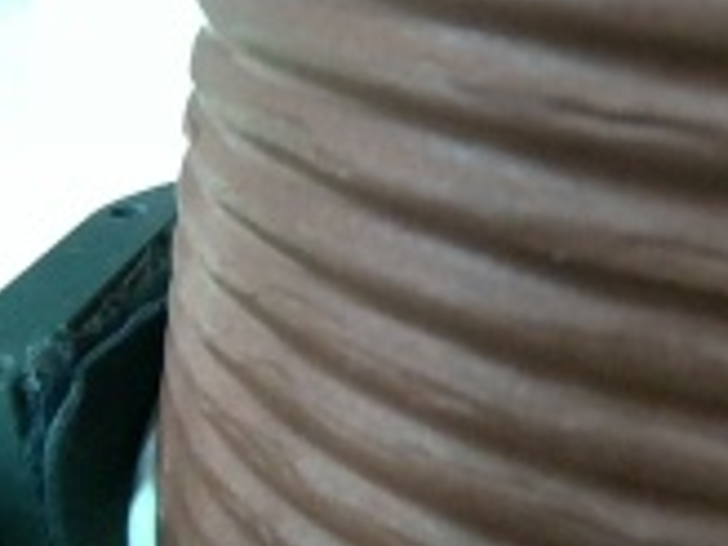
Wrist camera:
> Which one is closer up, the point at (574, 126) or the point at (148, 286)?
The point at (574, 126)
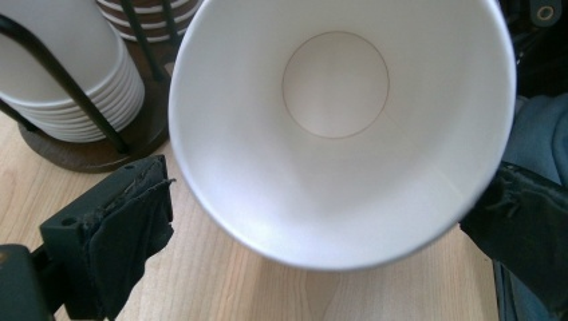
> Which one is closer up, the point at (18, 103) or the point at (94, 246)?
The point at (94, 246)
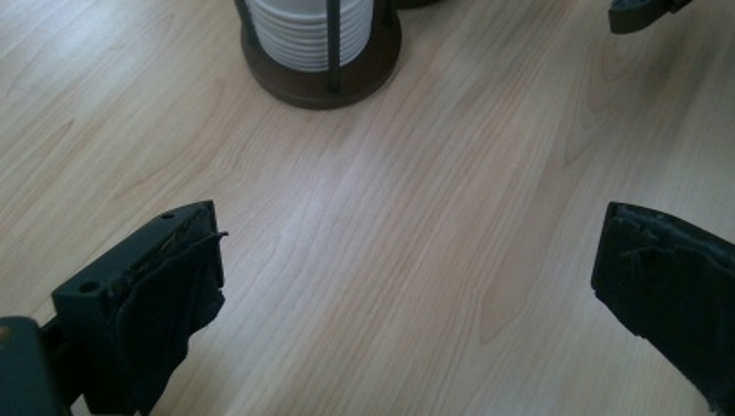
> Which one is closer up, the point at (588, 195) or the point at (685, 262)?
The point at (685, 262)
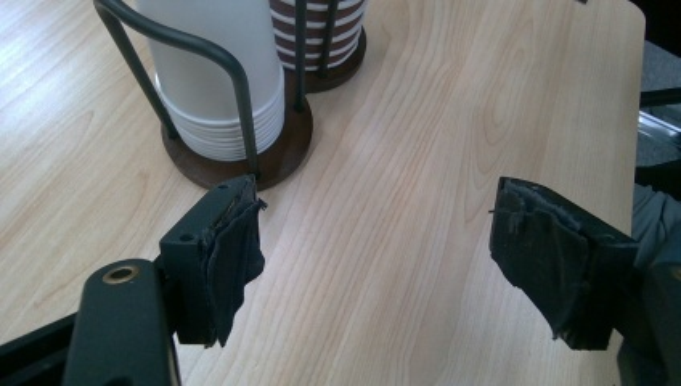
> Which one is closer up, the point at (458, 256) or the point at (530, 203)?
The point at (530, 203)
